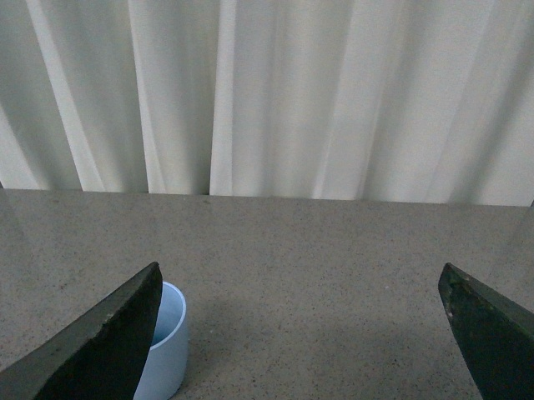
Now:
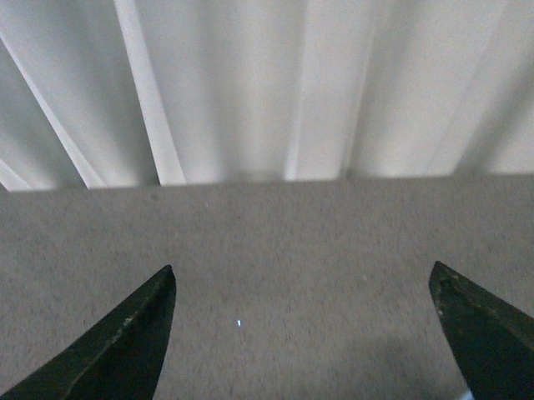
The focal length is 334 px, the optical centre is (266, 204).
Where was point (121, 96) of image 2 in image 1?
[197, 116]
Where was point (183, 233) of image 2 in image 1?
[231, 226]
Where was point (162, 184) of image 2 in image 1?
[211, 193]
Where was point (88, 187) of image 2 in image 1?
[150, 191]
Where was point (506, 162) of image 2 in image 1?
[490, 196]
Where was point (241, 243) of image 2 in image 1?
[279, 235]
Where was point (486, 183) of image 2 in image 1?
[475, 211]
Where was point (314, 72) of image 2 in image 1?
[343, 105]
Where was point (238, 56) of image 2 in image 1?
[290, 91]
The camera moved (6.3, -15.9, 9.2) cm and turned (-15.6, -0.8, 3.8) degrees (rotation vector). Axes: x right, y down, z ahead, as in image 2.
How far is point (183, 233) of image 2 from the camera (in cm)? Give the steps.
Same point in image 1: (231, 226)
Lens distortion: small
Without the rotation = (231, 226) rotated by (15.6, 0.8, -3.8) degrees = (234, 136)
Parallax in y = 136 - 233 = -97 px
Pixels from centre = 136 - 204 = -68 px
Depth = (focal length × move down - pixels from centre × move ahead) / parallax = (334 × (-15.9) - (-68) × 9.2) / (-97) = (-5310.6 - (-625.6)) / (-97) = -4685 / (-97) = 48.3 cm
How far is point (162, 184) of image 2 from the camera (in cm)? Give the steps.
Same point in image 1: (211, 193)
Lens distortion: small
Without the rotation = (211, 193) rotated by (15.6, 0.8, -3.8) degrees = (210, 103)
Parallax in y = 103 - 184 = -81 px
Pixels from centre = 103 - 204 = -101 px
Depth = (focal length × move down - pixels from centre × move ahead) / parallax = (334 × (-15.9) - (-101) × 9.2) / (-81) = (-5310.6 - (-929.2)) / (-81) = -4381.4 / (-81) = 54.1 cm
